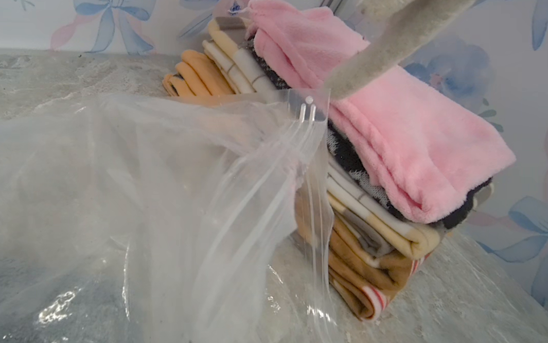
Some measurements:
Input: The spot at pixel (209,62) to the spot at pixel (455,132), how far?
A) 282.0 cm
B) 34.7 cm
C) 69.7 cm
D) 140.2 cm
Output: B
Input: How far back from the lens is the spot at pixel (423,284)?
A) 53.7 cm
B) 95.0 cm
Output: A
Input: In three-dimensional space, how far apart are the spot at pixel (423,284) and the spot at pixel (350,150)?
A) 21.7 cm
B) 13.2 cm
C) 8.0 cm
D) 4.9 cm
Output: A
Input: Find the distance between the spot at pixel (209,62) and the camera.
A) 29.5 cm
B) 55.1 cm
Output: B
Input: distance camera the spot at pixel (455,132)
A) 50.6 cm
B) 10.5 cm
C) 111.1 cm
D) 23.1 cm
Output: A
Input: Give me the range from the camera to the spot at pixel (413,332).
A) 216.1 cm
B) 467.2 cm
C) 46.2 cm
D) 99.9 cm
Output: C
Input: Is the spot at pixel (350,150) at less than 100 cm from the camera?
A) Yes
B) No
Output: A
